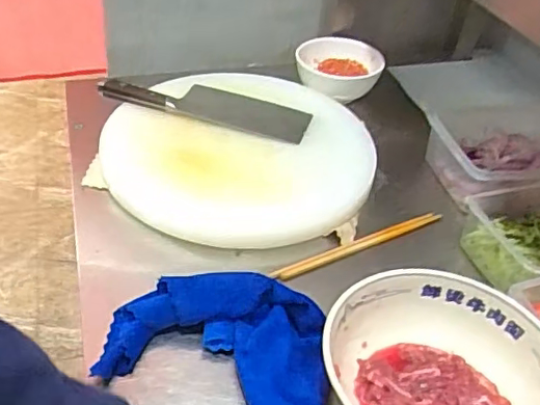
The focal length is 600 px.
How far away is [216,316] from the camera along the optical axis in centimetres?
60.0

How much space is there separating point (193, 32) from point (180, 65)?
0.203 ft

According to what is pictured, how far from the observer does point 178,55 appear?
1.043 meters

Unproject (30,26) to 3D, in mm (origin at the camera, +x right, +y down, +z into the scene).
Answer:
(-455, -335, 1107)

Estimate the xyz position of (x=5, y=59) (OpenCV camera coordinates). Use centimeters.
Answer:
(-50.9, -27.6, 111.7)

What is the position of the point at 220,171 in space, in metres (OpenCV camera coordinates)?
(-0.069, -0.042, 0.831)

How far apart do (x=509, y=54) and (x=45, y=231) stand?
4.705 feet

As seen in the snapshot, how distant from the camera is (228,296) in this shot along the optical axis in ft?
1.972

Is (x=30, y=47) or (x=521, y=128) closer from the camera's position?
(x=521, y=128)

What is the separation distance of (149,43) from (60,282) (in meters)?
0.979

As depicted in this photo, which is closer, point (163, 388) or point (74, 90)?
point (163, 388)

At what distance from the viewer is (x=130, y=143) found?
2.780ft

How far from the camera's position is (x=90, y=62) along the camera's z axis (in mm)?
1143

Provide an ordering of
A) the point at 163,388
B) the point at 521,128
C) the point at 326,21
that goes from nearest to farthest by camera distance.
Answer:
the point at 163,388
the point at 521,128
the point at 326,21

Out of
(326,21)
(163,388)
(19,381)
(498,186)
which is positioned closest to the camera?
(19,381)

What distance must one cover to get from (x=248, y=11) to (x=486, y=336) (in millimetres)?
689

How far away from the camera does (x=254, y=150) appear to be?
0.849 metres

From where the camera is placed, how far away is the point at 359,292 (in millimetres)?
572

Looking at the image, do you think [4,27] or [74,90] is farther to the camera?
[4,27]

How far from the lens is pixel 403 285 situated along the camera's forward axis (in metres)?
0.593

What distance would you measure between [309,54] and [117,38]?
0.323 meters

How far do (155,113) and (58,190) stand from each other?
1.284 m

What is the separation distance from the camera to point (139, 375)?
57.5cm
